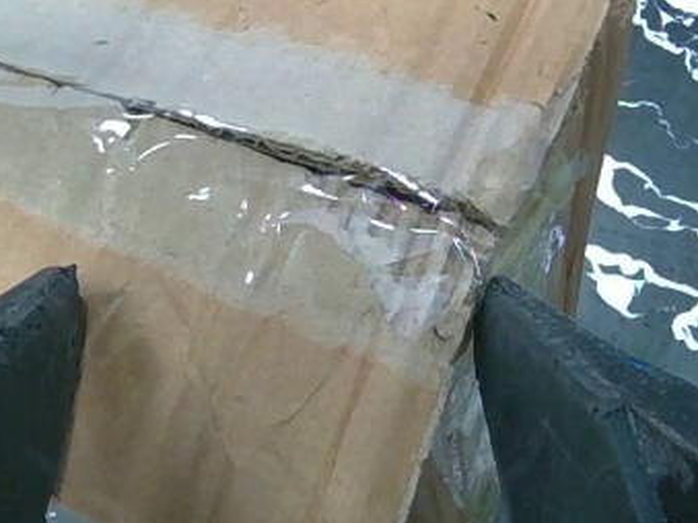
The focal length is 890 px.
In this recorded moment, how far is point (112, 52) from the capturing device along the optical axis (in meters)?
0.164

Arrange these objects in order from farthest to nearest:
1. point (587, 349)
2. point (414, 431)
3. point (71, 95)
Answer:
point (71, 95) → point (414, 431) → point (587, 349)

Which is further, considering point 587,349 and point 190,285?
point 190,285

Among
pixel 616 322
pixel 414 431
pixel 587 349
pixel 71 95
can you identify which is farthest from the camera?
pixel 616 322

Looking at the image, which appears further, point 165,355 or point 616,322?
point 616,322

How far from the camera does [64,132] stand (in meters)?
0.160

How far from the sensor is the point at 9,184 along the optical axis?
15.9cm

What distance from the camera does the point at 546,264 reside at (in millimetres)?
174

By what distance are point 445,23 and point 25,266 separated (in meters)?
0.085

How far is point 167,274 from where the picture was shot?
14.8cm

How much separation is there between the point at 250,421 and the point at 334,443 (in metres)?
0.014

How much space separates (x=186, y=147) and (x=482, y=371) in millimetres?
63

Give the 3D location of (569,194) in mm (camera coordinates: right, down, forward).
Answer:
(41, -13, 170)

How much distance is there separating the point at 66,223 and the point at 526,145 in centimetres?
8.0

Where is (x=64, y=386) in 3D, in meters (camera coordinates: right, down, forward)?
(-0.044, 0.019, 0.137)

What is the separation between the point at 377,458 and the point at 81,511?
4.9 centimetres

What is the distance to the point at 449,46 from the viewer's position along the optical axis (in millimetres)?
152

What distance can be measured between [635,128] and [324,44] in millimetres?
247

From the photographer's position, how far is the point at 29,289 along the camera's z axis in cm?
13.2

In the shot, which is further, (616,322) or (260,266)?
(616,322)

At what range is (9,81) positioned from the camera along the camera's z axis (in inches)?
6.55

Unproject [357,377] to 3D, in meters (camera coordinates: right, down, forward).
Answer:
(0.001, 0.017, 0.137)

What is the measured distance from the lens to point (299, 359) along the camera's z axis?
0.459ft
